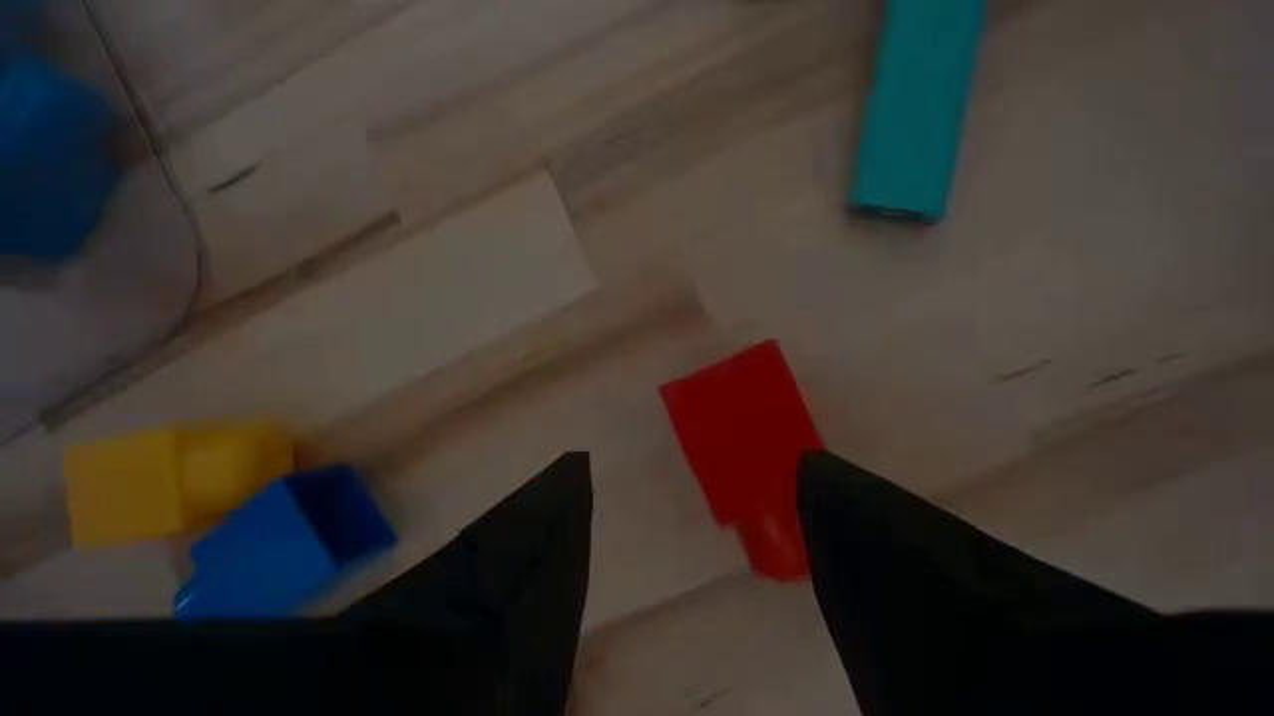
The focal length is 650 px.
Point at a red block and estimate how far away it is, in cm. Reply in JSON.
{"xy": [741, 454], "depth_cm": 15.7}
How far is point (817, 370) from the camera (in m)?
0.186
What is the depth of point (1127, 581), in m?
0.171
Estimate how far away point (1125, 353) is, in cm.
17.2
